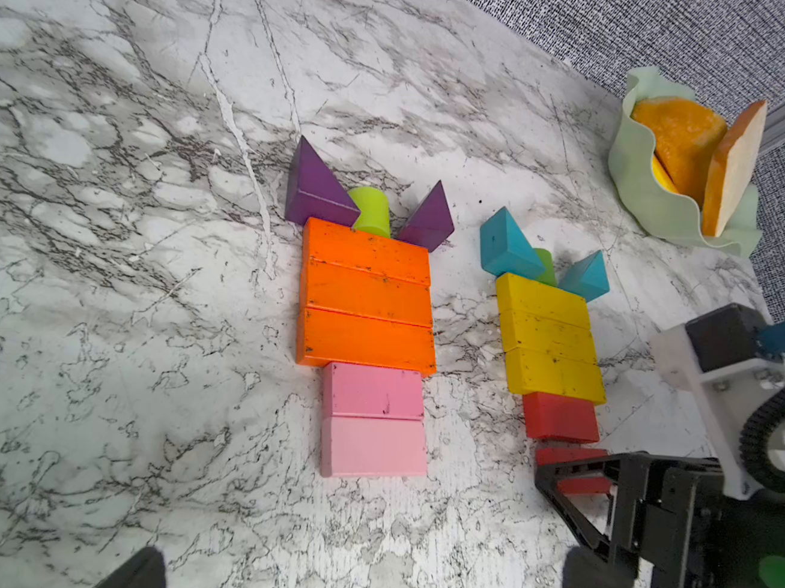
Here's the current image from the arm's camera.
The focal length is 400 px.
Give your best guess for how wide the red block is. Give it in mm. Answer: 31
Estimate how far from the lens the lime stub is. Give it in mm. Answer: 269
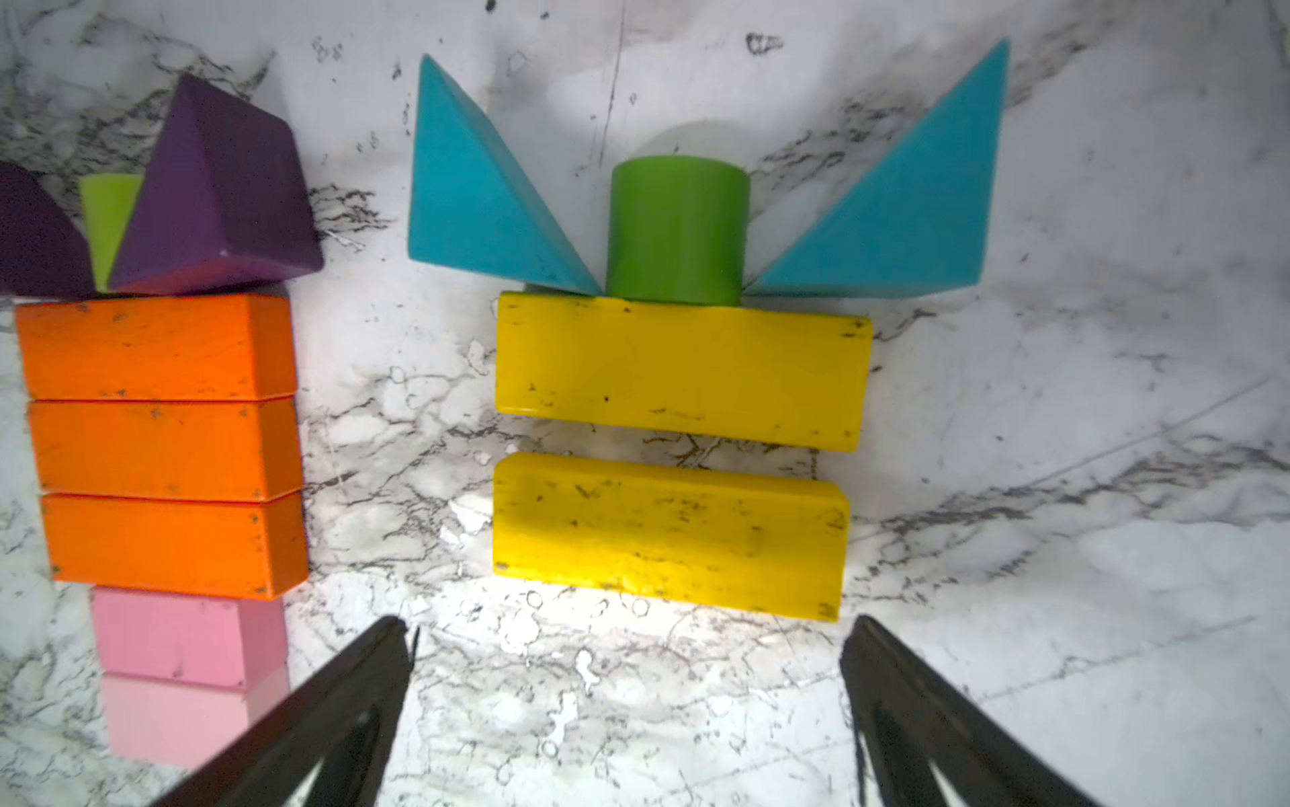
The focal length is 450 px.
Give your best guess for how wide the green stub at (676, 231) is. Give it in mm. Answer: 33
Estimate how far from the lens the lime stub at (109, 208) is. Give it in mm. Answer: 127
